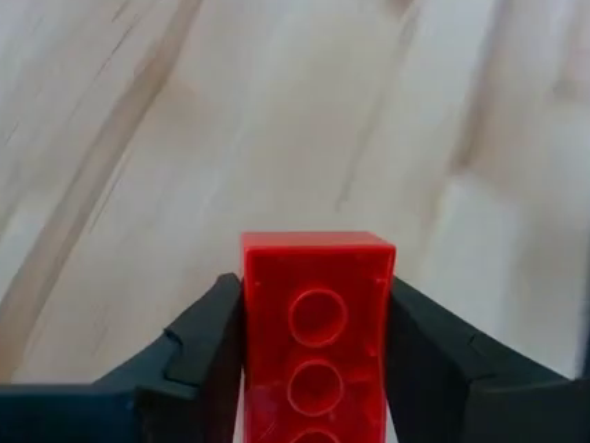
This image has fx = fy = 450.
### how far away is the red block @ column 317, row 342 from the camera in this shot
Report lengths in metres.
Its depth is about 0.094 metres.

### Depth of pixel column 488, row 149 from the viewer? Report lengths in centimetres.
Depth: 21.4 centimetres.

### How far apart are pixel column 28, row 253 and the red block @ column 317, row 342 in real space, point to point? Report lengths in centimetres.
9.8 centimetres or so.

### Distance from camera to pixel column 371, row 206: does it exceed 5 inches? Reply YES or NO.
YES.

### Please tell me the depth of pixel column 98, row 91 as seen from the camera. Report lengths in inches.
Depth: 5.9 inches.

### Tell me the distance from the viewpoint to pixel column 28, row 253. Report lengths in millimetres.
About 134 millimetres.

